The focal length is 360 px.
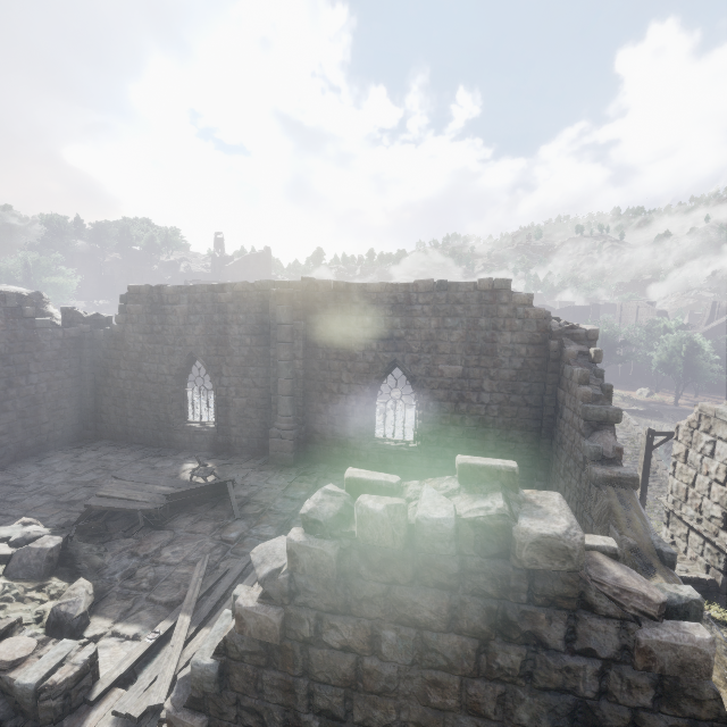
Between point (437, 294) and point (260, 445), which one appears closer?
point (437, 294)

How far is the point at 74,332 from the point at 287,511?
41.0 ft

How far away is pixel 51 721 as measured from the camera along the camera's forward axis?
496 centimetres

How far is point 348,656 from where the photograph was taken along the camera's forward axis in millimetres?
3664

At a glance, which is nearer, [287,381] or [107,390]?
[287,381]

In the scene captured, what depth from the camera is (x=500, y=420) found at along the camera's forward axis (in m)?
12.4

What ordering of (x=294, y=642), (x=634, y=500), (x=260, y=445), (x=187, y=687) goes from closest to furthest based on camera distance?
(x=294, y=642), (x=187, y=687), (x=634, y=500), (x=260, y=445)

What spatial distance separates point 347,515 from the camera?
3648mm

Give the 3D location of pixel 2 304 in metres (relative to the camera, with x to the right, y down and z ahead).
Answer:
(-12.96, -2.10, 13.06)

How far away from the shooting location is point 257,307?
13.9 meters

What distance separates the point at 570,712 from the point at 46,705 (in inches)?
257

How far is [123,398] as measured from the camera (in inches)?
625

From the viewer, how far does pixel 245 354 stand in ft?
46.8

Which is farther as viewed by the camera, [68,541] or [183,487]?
[183,487]

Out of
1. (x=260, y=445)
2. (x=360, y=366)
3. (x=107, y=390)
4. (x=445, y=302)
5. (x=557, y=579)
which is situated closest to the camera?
(x=557, y=579)

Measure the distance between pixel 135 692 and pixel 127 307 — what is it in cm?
1386

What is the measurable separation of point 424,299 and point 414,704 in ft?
34.7

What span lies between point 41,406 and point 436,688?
1744cm

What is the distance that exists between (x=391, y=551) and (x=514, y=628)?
4.13 ft

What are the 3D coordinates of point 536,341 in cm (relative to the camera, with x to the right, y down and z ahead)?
(565, -72, 1186)

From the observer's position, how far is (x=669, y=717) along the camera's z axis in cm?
307

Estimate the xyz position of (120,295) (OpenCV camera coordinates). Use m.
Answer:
(-10.13, -2.82, 15.18)

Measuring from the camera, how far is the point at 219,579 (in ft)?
25.8
